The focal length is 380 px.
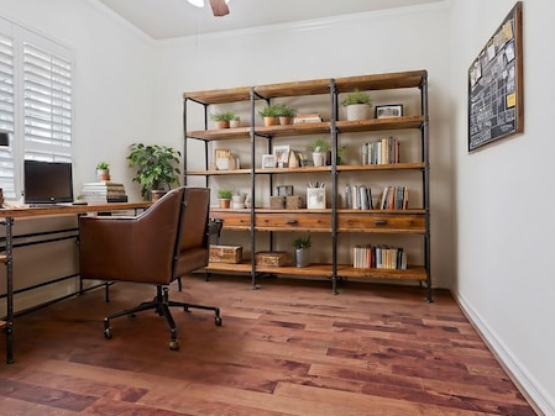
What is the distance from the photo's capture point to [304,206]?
142 inches

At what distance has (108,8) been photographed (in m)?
3.35

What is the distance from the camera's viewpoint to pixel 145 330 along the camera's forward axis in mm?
2376

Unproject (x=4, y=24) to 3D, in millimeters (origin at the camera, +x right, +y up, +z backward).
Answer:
(-1867, 1260, -2479)

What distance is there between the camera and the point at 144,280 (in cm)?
217

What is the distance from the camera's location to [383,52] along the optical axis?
3.50 m

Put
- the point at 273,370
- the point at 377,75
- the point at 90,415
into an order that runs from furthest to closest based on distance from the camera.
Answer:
the point at 377,75, the point at 273,370, the point at 90,415

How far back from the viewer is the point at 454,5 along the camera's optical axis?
10.2 ft

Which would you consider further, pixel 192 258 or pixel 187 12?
pixel 187 12

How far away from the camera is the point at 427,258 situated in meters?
2.99

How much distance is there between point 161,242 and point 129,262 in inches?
9.7

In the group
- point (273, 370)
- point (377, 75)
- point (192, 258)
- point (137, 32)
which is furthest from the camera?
point (137, 32)

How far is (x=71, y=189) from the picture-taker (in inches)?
111

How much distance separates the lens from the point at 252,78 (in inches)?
151

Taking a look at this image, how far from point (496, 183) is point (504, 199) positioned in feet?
0.56

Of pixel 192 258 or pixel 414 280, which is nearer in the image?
pixel 192 258

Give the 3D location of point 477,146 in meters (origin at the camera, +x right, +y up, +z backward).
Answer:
(1.24, 0.39, -2.32)

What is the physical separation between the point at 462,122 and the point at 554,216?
1.63 meters

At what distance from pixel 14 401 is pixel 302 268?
2.30 metres

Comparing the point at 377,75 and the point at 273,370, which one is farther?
the point at 377,75

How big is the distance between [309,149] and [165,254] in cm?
201

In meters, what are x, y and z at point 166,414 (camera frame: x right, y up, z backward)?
(-0.43, -0.80, -1.49)

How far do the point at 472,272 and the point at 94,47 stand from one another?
3.58m
